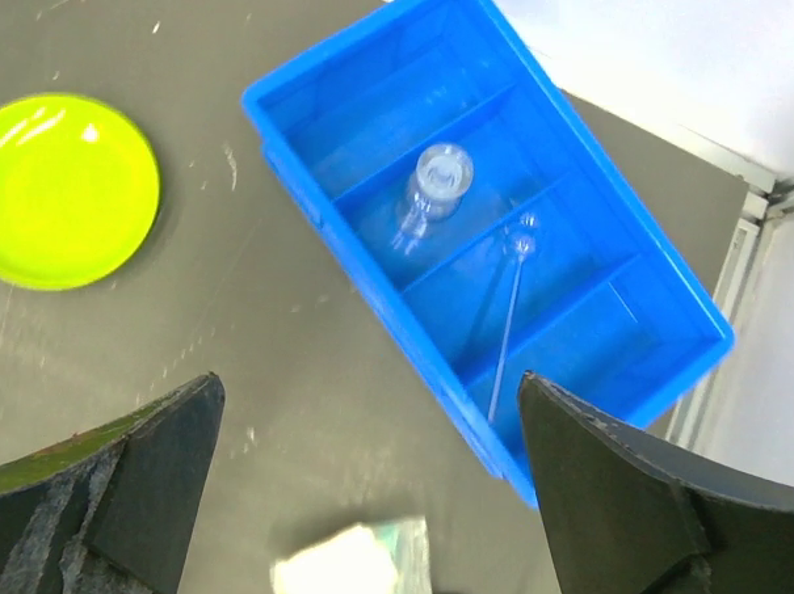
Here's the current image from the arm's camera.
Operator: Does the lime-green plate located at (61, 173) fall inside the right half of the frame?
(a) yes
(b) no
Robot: b
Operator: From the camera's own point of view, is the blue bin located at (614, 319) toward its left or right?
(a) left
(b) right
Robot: b
